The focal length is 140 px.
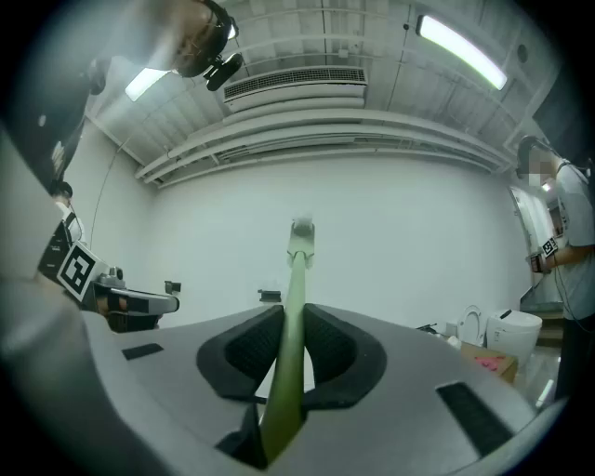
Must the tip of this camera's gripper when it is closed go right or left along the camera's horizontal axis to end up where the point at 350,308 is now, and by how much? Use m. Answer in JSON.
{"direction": "right", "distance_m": 0.467}

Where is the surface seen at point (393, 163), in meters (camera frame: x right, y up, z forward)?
(1.246, 0.925, 1.480)

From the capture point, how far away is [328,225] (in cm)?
132.6

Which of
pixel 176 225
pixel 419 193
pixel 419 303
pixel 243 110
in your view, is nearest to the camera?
pixel 419 303

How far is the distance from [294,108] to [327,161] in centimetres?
71.4

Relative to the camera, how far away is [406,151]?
138.7 centimetres

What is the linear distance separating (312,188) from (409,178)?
1.236 m

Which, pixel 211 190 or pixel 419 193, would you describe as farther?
pixel 211 190

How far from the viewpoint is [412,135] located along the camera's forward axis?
1.162 m

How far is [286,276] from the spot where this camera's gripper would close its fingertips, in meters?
1.159

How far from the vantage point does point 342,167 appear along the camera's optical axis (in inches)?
60.13

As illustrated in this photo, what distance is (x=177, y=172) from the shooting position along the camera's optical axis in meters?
2.017

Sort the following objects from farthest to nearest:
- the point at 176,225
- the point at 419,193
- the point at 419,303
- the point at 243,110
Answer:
the point at 176,225 → the point at 419,193 → the point at 243,110 → the point at 419,303

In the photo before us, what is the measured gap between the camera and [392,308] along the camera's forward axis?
1.013 metres

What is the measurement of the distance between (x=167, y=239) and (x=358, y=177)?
2618mm

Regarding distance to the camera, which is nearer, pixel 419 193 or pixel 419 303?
pixel 419 303

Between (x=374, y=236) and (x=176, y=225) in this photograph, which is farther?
(x=176, y=225)

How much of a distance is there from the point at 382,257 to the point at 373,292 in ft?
1.089

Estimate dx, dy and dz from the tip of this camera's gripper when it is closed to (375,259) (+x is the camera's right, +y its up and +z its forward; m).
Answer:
(0.718, -0.174, 1.063)

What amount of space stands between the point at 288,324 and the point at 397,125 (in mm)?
2066

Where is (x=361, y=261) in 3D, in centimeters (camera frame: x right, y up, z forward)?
(57.7, -24.0, 118.2)

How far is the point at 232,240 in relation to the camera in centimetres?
140.3

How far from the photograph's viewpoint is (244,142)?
1.379 metres

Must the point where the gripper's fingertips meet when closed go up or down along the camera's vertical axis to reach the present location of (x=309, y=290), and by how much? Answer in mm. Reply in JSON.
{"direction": "down", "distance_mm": 427}

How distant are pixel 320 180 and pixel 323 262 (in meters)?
0.898

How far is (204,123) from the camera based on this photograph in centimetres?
136.8

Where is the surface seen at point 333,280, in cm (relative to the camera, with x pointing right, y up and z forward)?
(31.6, -39.4, 116.3)
